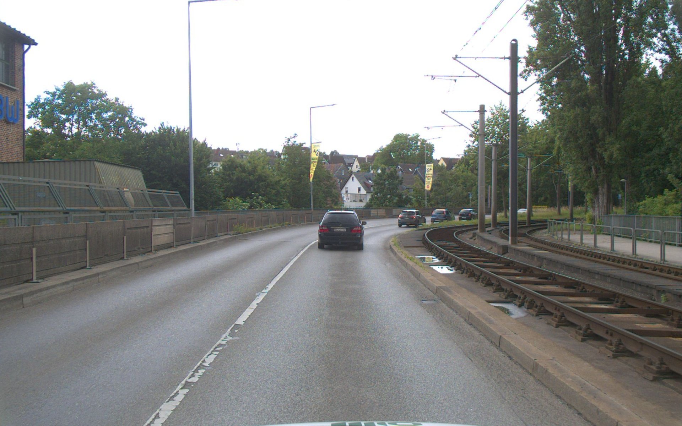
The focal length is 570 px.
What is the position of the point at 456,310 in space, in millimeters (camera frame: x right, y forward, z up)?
(1724, 8955, -1502)

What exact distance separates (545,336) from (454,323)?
5.75ft

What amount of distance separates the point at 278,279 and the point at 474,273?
14.1 feet

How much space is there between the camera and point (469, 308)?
27.4 ft

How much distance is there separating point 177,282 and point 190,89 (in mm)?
16153

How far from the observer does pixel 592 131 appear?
1588 inches

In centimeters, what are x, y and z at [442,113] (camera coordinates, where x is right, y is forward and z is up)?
(543, 3255, 523)

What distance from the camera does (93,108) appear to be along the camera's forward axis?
157 feet

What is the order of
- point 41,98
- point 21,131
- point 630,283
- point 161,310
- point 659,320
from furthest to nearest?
point 41,98
point 21,131
point 630,283
point 161,310
point 659,320

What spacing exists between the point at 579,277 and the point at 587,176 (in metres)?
31.7

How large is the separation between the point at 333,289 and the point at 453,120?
2312 centimetres

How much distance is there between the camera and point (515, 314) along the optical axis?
312 inches

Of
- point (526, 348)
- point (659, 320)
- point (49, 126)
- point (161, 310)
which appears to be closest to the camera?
point (526, 348)

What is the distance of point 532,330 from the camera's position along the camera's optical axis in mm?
6696

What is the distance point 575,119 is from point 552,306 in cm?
3460

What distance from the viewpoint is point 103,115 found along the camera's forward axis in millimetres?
48644

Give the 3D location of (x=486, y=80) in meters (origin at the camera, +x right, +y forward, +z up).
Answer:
(4.92, 20.14, 4.32)

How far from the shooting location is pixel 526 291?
358 inches

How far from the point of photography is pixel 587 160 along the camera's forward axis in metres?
42.1

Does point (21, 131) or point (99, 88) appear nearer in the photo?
point (21, 131)

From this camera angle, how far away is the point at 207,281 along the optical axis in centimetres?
1208

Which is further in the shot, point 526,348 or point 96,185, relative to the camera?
point 96,185
